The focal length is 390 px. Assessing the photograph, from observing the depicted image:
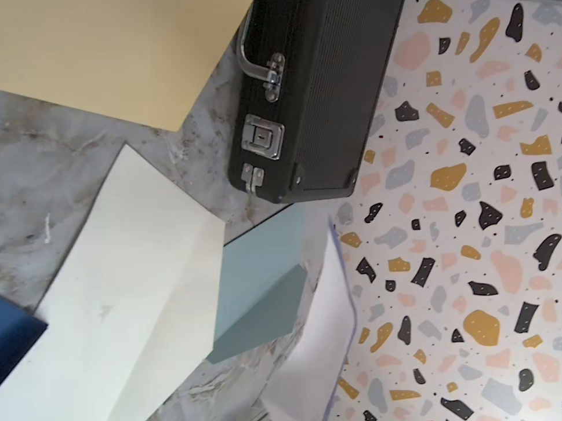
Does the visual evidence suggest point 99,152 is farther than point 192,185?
No

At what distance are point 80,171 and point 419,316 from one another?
0.570m

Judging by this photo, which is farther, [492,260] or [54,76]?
[492,260]

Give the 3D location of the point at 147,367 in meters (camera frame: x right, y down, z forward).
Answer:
(-0.122, 0.138, 0.365)

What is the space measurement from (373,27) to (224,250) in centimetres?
26.3

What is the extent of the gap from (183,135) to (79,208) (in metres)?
0.094

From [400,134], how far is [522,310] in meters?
0.346

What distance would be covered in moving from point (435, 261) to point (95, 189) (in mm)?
541

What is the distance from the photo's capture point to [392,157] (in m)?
0.678

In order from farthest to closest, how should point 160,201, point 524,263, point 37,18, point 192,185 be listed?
point 524,263 > point 192,185 > point 160,201 > point 37,18

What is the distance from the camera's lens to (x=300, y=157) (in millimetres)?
365

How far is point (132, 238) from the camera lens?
31.1cm

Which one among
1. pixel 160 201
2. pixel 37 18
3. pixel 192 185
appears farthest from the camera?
pixel 192 185

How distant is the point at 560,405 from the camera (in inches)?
21.73

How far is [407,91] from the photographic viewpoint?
0.668m

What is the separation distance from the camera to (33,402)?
27.6 cm

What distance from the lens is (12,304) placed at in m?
0.252

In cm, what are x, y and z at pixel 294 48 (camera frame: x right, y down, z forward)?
(1.4, -11.7, 33.4)

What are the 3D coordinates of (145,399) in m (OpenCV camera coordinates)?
(-0.129, 0.171, 0.374)

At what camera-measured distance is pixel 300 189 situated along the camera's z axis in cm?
38.2

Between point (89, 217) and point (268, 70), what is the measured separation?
6.60 inches

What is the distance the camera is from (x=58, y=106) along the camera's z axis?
9.77 inches

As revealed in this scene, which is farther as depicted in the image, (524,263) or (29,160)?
(524,263)
